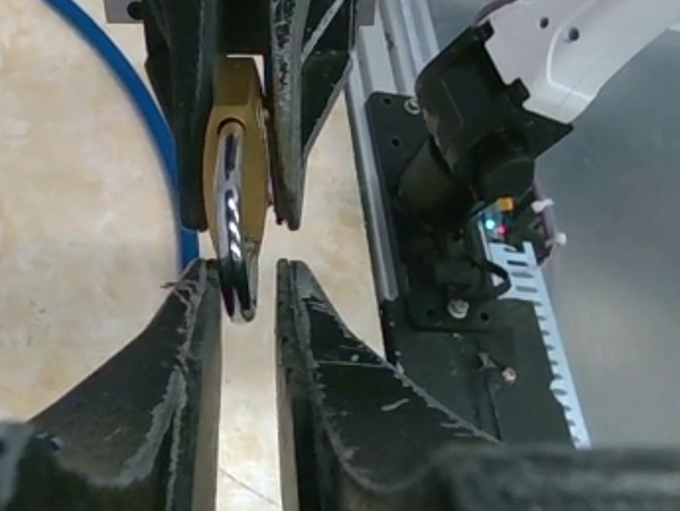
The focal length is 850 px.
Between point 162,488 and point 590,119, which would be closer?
point 162,488

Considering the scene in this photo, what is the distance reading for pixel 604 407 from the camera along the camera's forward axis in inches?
23.65

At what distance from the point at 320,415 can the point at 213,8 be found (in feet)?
0.393

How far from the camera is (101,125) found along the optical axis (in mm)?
562

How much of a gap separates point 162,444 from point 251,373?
0.448 metres

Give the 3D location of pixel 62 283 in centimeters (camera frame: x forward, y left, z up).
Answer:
(49.5, 16.5, -1.7)

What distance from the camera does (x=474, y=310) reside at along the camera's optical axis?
59.2cm

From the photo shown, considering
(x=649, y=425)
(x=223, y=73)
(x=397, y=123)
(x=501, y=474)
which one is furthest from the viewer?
(x=397, y=123)

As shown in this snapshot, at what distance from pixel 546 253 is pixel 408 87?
17.1cm

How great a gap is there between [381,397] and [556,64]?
0.423 meters

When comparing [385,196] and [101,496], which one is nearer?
[101,496]

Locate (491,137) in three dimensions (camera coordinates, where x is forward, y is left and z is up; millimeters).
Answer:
(510, -88, 70)

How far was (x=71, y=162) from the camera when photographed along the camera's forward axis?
1.762ft

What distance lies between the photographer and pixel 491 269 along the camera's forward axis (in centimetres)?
60.6

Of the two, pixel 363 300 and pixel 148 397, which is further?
pixel 363 300

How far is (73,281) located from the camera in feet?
1.636

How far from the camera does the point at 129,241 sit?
52.7cm

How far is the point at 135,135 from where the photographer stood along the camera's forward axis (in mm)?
568

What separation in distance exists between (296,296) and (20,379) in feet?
1.248

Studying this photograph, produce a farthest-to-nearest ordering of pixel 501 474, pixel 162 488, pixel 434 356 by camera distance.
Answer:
1. pixel 434 356
2. pixel 162 488
3. pixel 501 474

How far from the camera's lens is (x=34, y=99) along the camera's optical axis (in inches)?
21.67

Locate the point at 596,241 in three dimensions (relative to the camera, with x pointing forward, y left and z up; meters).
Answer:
(0.682, -0.195, 0.012)

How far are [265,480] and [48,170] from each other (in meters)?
0.233
